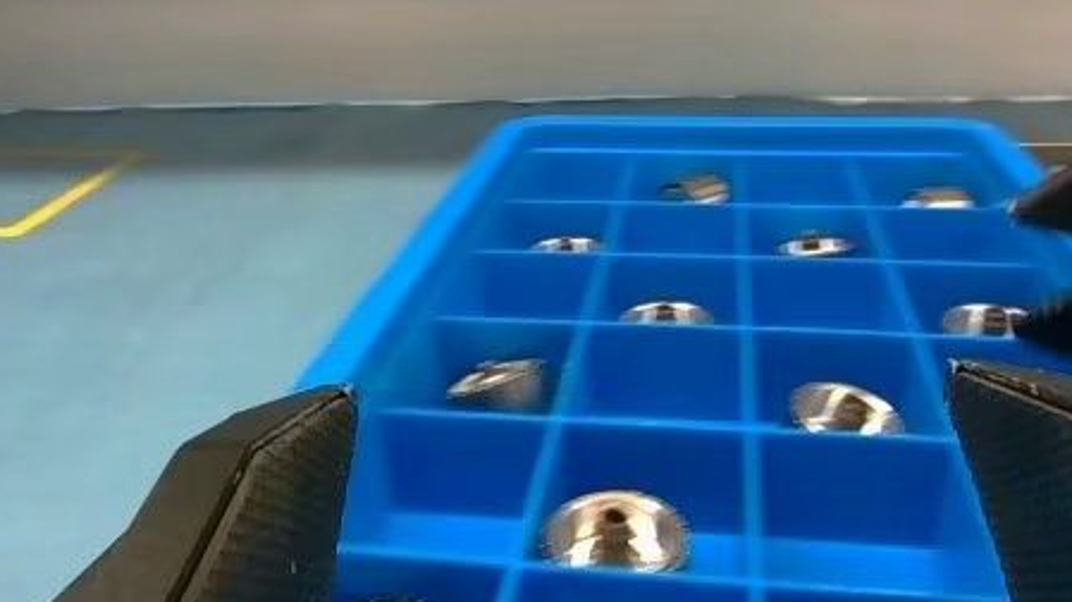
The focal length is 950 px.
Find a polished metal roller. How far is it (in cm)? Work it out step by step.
Pixel: (851, 409)
Endpoints: (791, 408), (891, 408)
Size in pixels = 891 - 791 = 100 px
Actual size ≈ 2.9 cm
Distance = focal length · actual size / size in pixels = 950 · 2.9 / 100 = 27.6 cm
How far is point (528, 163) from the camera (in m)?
0.43
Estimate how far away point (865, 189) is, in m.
0.40
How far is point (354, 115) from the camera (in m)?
0.74
